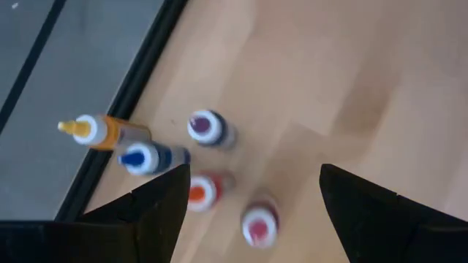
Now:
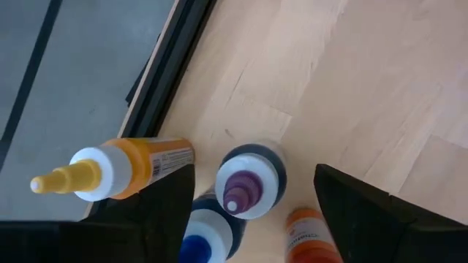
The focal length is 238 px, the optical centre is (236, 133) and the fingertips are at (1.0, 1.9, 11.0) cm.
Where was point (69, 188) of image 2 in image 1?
[74, 131]
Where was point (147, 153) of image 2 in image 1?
[117, 124]
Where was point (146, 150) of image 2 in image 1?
[117, 123]
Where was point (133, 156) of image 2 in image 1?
[109, 125]
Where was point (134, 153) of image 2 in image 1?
[110, 123]
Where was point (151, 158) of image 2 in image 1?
[119, 127]
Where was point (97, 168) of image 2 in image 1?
[89, 126]
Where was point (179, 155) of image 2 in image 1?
[139, 131]
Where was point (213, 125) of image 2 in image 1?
[164, 116]
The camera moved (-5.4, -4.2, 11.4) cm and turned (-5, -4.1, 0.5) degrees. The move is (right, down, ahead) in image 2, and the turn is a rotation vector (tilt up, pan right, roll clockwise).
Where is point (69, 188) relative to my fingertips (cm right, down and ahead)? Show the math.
Same point in image 1: (74, 131)
Lens distortion: small
Corrected for the turn = (74, 131) rotated by (5, 4.1, -0.5) degrees = (97, 112)
Parallax in y = 112 - 188 = -76 px
Pixels from centre = 112 - 133 = -21 px
Depth = (focal length × move down - pixels from centre × move ahead) / parallax = (238 × (-4.2) - (-21) × 11.4) / (-76) = (-999.6 - (-239.4)) / (-76) = -760.2 / (-76) = 10.0 cm
Right of the camera = (x - centre x) × depth / focal length = (69 - 236) × 10.0 / 238 = -7.0 cm
Down from the camera = (y - centre y) × depth / focal length = (188 - 133) × 10.0 / 238 = 2.3 cm
From the fingertips = (right, down, depth) - fingertips = (-7.0, 2.3, 10.0) - (1.0, 1.9, 11.0) = (-8.0, 0.4, -1.0) cm
Between the fingers? no
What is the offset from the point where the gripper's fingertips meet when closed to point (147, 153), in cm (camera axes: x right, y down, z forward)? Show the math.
Same point in image 1: (117, 124)
Lens distortion: small
Corrected for the turn = (117, 124) rotated by (5, 4.1, -0.5) degrees = (137, 105)
Parallax in y = 105 - 153 = -48 px
Pixels from centre = 105 - 133 = -28 px
Depth = (focal length × move down - pixels from centre × move ahead) / parallax = (238 × (-4.2) - (-28) × 11.4) / (-48) = (-999.6 - (-319.2)) / (-48) = -680.4 / (-48) = 14.2 cm
Right of the camera = (x - centre x) × depth / focal length = (147 - 236) × 14.2 / 238 = -5.3 cm
Down from the camera = (y - centre y) × depth / focal length = (153 - 133) × 14.2 / 238 = 1.2 cm
From the fingertips = (right, down, depth) - fingertips = (-5.3, 1.2, 14.2) - (1.0, 1.9, 11.0) = (-6.3, -0.7, 3.2) cm
Between the fingers? no
